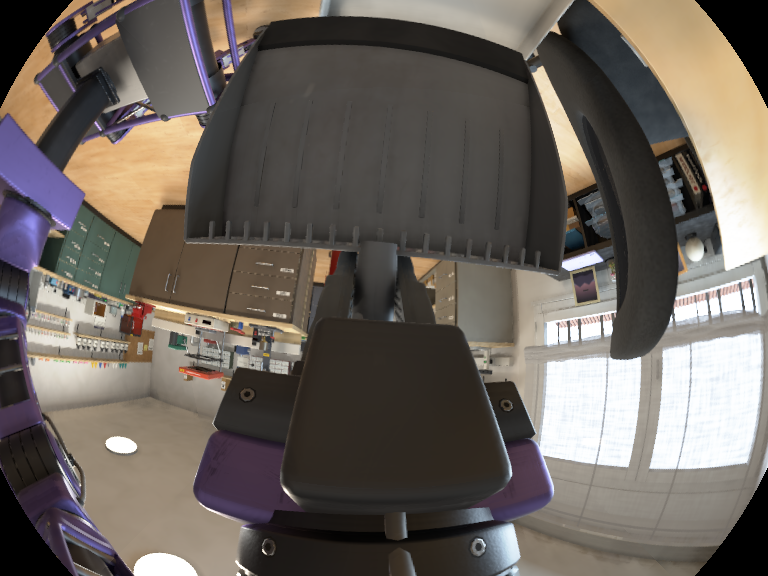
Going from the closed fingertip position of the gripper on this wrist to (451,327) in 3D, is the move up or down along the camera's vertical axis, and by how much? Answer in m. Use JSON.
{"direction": "down", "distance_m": 0.025}

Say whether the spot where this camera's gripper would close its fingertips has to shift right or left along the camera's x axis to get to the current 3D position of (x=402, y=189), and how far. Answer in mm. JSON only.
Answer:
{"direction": "right", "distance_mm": 19}

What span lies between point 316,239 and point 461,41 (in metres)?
0.218

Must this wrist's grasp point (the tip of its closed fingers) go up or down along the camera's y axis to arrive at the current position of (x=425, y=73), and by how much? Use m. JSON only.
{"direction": "up", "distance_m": 0.151}

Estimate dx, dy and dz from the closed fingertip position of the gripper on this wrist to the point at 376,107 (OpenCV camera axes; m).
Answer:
(0.001, -0.115, -0.014)

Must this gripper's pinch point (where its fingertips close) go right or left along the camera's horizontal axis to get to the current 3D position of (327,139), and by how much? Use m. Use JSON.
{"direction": "left", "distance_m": 0.034}

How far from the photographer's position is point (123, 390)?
2.335 m

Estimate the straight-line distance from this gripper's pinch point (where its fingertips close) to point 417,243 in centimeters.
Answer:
3.5

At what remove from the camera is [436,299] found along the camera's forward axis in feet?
7.730

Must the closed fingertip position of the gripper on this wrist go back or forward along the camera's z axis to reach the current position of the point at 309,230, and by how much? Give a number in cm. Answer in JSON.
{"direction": "back", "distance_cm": 4.0}

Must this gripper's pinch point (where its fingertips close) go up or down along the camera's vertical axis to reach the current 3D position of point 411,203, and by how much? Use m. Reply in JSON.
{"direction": "up", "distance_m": 0.042}

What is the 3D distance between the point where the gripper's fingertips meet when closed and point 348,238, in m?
0.026

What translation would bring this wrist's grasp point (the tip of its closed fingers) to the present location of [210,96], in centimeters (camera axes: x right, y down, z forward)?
(-35.7, -38.3, 17.0)

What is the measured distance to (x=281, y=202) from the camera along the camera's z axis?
0.165 meters

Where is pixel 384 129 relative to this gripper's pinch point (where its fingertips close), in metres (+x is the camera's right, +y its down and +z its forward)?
(0.006, -0.096, -0.009)

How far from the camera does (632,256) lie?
0.485 ft

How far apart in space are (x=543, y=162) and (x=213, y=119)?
0.239 metres

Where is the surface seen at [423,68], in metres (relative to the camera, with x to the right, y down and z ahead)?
(0.031, -0.173, 0.148)

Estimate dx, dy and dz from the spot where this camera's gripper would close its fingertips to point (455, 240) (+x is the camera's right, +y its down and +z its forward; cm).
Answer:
(5.8, -1.8, 1.1)

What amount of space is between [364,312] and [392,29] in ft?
0.763
